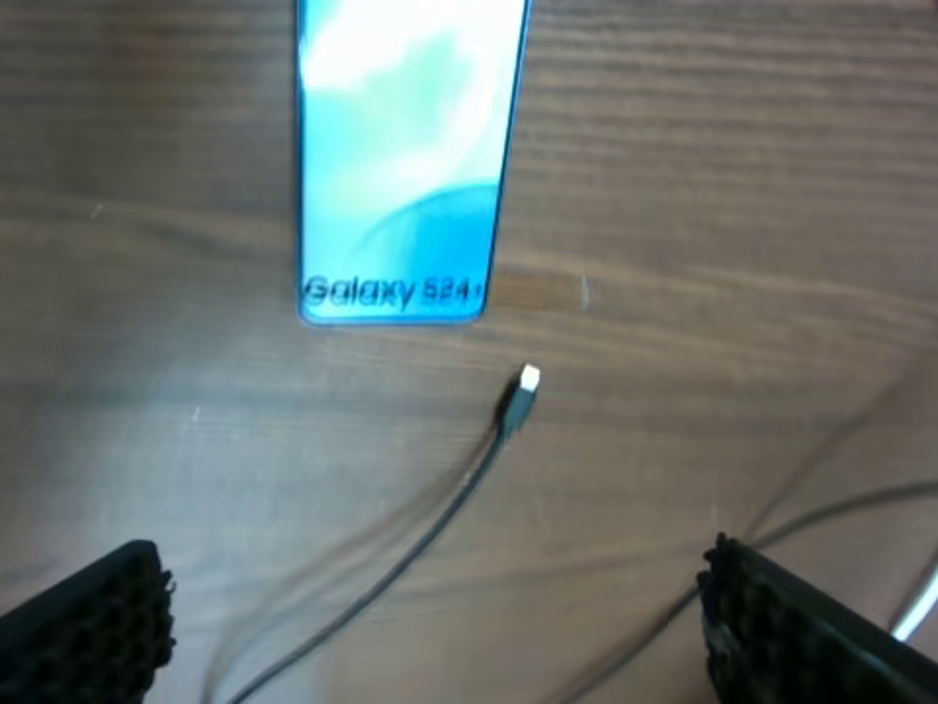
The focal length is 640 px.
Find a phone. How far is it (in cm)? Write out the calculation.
Pixel: (407, 61)
Edge pixels: (299, 162), (507, 162)
Apparent size = 507 - 299 = 208 px
Actual size ≈ 7.4 cm
Distance = focal length × actual size / apparent size = 640 × 7.4 / 208 = 22.8 cm
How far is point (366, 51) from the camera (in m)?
0.205
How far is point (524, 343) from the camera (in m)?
0.280
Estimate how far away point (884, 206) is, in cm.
28.9
